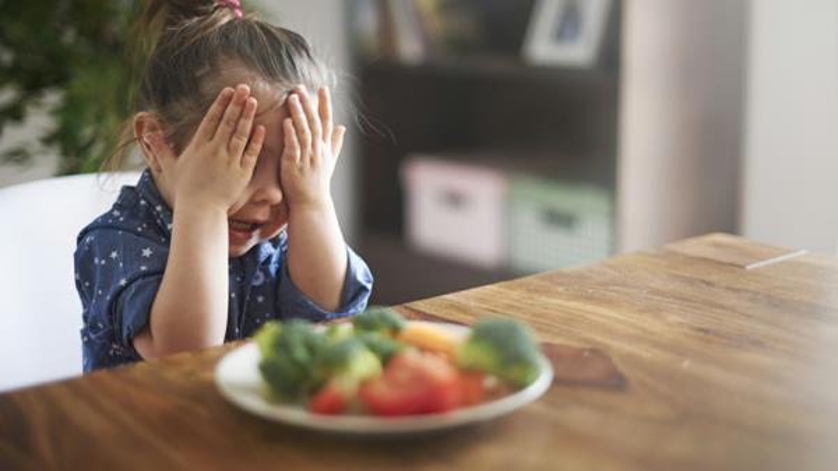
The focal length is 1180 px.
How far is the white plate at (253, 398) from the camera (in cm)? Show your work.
Endpoints: (212, 375), (546, 392)
Physical span ~ 21.1 cm
Span in the image = sqrt((546 - 212)**2 + (392 - 375)**2) = 334 px
Distance = focal length * physical span / span in the image = 1180 * 21.1 / 334 = 74.5 cm
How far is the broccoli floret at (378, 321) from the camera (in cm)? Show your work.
Endpoints: (353, 316), (405, 325)
Physical span ~ 3.8 cm
Span in the image = sqrt((405 - 353)**2 + (325 - 316)**2) = 53 px
Distance = focal length * physical span / span in the image = 1180 * 3.8 / 53 = 84.6 cm
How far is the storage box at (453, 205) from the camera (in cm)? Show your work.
Endpoints: (454, 161), (454, 260)
Physical span ~ 24.6 cm
Span in the image = 260 - 161 = 99 px
Distance = focal length * physical span / span in the image = 1180 * 24.6 / 99 = 293.2 cm
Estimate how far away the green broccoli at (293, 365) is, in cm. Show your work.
Endpoints: (289, 319), (289, 402)
Physical span ~ 5.4 cm
Span in the image = 402 - 319 = 83 px
Distance = focal length * physical span / span in the image = 1180 * 5.4 / 83 = 76.8 cm
